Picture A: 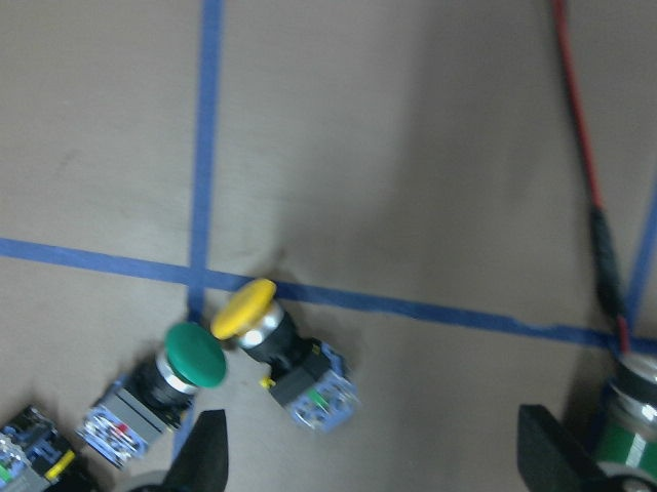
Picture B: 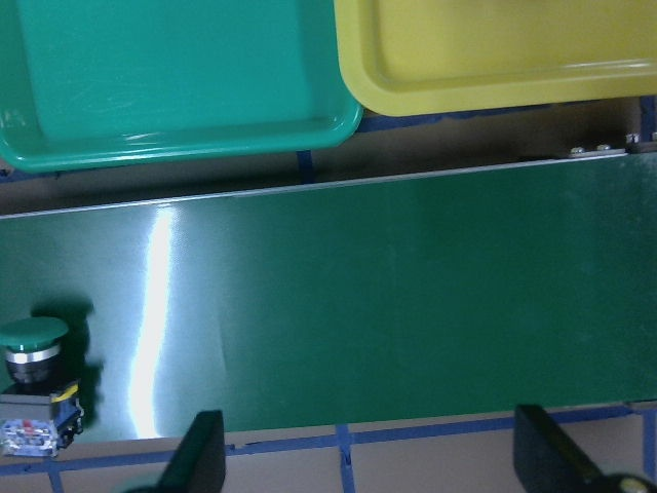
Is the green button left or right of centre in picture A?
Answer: Left
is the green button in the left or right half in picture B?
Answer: Left
